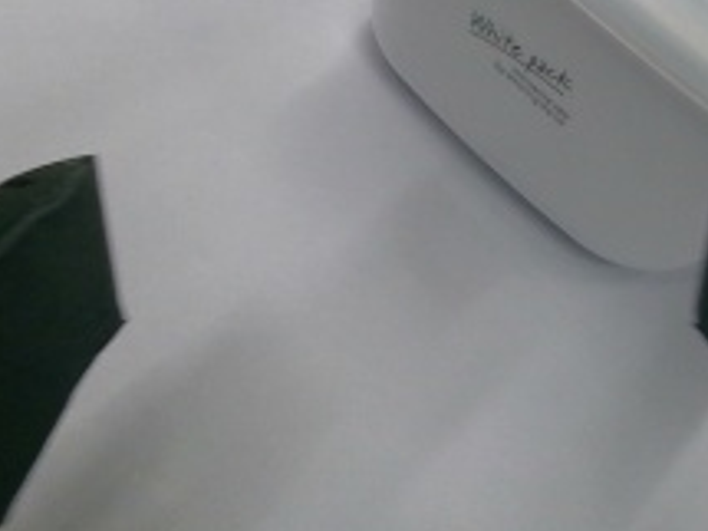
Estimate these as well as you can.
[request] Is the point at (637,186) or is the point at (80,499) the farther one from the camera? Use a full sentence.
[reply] Between the point at (80,499) and the point at (637,186), the one that lies farther from the camera is the point at (637,186).
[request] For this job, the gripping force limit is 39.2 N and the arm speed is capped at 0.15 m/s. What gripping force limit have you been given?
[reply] 39.2 N
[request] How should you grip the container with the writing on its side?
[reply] Gently, by its opposite sides
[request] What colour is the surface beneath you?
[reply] Pale grey or white
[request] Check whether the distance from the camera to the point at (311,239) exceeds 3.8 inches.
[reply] Yes
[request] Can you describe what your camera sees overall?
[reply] A white, rounded container labelled 'White pack' sits at the upper right on a plain pale surface with soft shadows. Dark gripper fingers show at the left and right edges, and the space between them is empty.
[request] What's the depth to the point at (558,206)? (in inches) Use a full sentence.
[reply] From the lens, the point at (558,206) is about 6.4 inches away.
